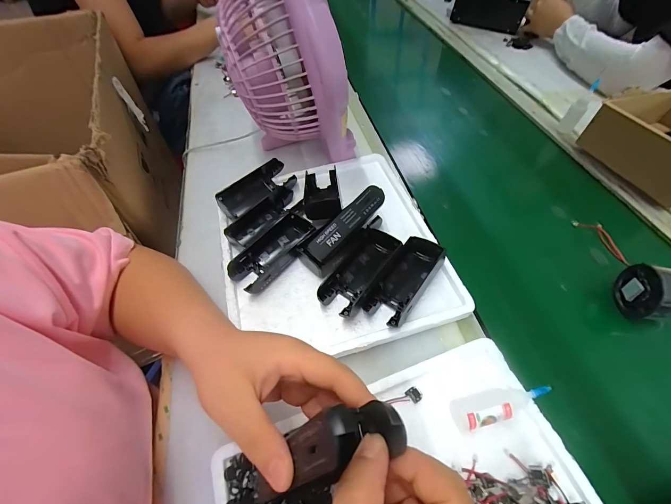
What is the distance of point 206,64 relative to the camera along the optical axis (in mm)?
673

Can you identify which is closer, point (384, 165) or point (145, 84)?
point (384, 165)

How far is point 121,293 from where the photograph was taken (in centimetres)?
27.7

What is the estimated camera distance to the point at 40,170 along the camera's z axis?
0.976 ft

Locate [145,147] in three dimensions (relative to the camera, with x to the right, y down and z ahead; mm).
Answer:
(-350, -192, 544)

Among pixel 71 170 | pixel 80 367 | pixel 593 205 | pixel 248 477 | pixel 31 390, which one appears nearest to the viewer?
pixel 31 390

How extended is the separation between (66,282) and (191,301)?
95 millimetres

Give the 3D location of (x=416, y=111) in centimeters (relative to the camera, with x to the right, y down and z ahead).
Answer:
(42.6, -73.8, 155.4)

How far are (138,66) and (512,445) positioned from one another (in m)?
1.001

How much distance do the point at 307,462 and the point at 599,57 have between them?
35.13 inches

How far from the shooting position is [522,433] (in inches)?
9.97

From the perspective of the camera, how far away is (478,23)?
2.765 feet

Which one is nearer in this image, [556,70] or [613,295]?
[613,295]

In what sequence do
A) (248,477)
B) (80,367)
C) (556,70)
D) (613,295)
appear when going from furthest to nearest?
(556,70), (613,295), (248,477), (80,367)

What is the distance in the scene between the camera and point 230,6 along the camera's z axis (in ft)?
1.121

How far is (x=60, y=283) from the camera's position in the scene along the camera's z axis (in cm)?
23.5

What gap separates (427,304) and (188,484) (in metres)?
0.275

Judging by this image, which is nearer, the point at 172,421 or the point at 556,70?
the point at 172,421

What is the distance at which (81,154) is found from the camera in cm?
31.3

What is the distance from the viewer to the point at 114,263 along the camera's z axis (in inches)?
11.46

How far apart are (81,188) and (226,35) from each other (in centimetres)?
23.2

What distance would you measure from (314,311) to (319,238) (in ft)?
0.261

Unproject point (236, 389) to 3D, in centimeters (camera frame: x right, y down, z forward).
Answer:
(-6.1, 8.5, 18.3)
